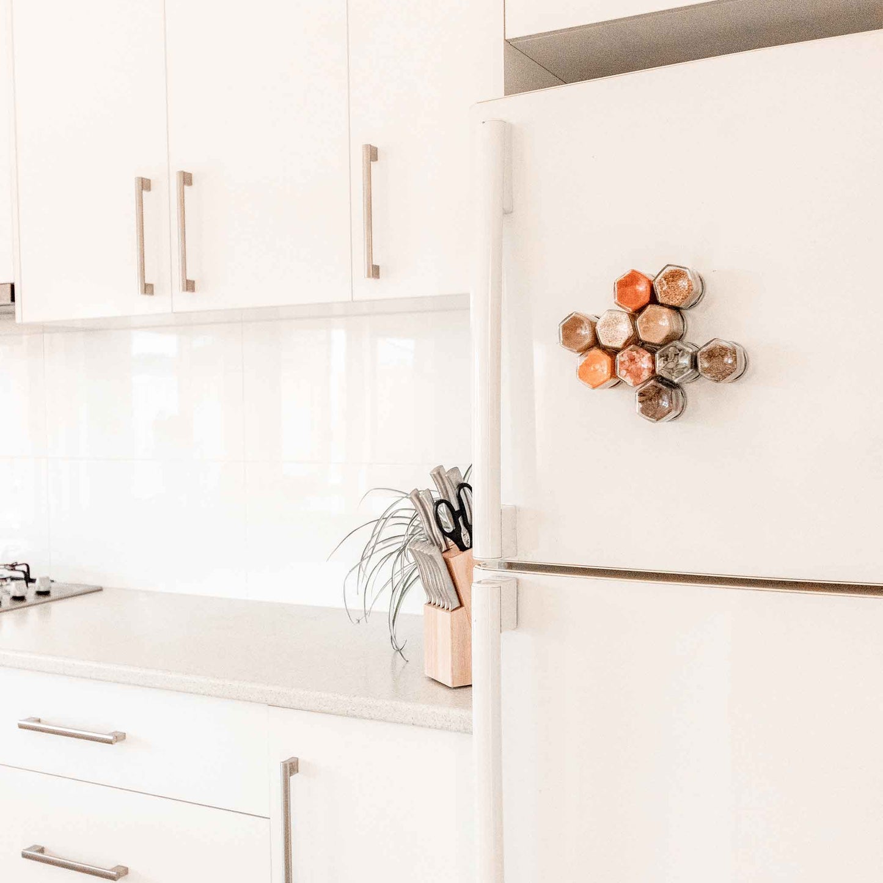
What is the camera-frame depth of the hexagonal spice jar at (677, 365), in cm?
100.0
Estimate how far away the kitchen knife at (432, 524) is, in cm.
148.4
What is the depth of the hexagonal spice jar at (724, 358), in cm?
98.3
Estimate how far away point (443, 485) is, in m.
1.533
